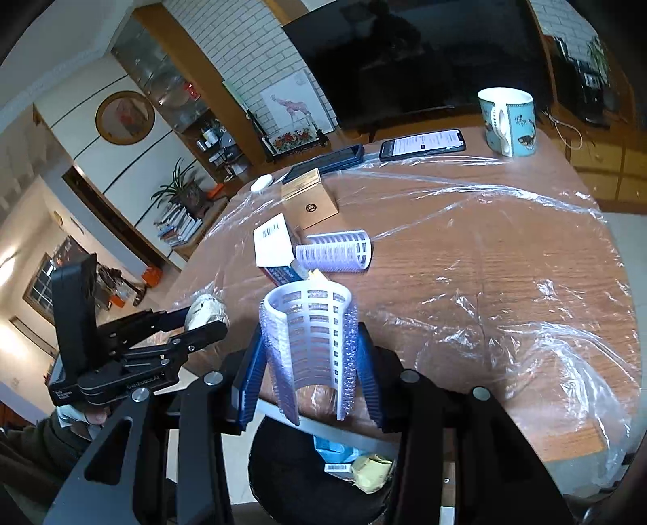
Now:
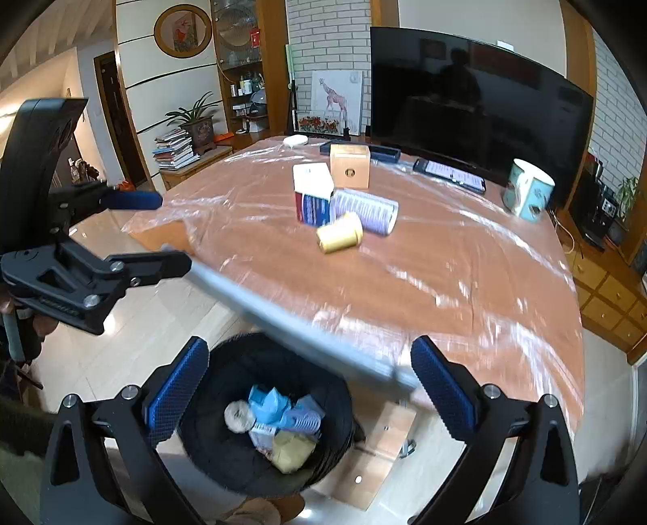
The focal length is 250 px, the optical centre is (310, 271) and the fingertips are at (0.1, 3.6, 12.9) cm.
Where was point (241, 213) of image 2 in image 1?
[233, 298]
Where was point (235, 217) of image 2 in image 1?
[229, 303]
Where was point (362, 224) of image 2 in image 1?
[331, 274]
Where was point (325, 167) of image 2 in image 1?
[282, 219]
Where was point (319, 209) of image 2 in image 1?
[287, 275]
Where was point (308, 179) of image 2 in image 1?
[266, 247]
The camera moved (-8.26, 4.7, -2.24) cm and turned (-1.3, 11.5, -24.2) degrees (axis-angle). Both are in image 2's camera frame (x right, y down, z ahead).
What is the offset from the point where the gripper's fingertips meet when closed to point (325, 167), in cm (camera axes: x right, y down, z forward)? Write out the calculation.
Match in image 1: (282, 219)
Lens distortion: small
Corrected for the turn = (282, 219) rotated by (1.3, -11.5, 24.2) degrees = (257, 193)
Disparity in x = 257 - 325 = -68 px
Pixels from centre = 257 - 310 = -53 px
Depth = (focal length * move right - pixels from centre * move ahead) / disparity = (250 * (-8.26) - (-53) * (-2.24)) / (-68) = (-2065 - 118.72) / (-68) = -2183.72 / (-68) = 32.1 cm
Right of the camera ≈ 2.0 cm
Down from the camera ≈ -14.4 cm
From the fingertips = (right, down, depth) - fingertips = (2.0, -14.4, 32.1) - (0.1, 3.6, 12.9) = (1.9, -18.0, 19.2) cm
Between the fingers? no
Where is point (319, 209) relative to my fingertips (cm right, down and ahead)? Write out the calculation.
Match in image 1: (287, 275)
Lens distortion: small
Corrected for the turn = (287, 275) rotated by (1.3, -11.5, 24.2) degrees = (238, 249)
Disparity in x = 238 - 319 = -81 px
Pixels from centre = 238 - 310 = -72 px
Depth = (focal length * move right - pixels from centre * move ahead) / disparity = (250 * (-8.26) - (-72) * (-2.24)) / (-81) = (-2065 - 161.28) / (-81) = -2226.28 / (-81) = 27.5 cm
Right of the camera ≈ 0.9 cm
Down from the camera ≈ -7.0 cm
From the fingertips = (right, down, depth) - fingertips = (0.9, -7.0, 27.5) - (0.1, 3.6, 12.9) = (0.8, -10.6, 14.6) cm
Between the fingers? no
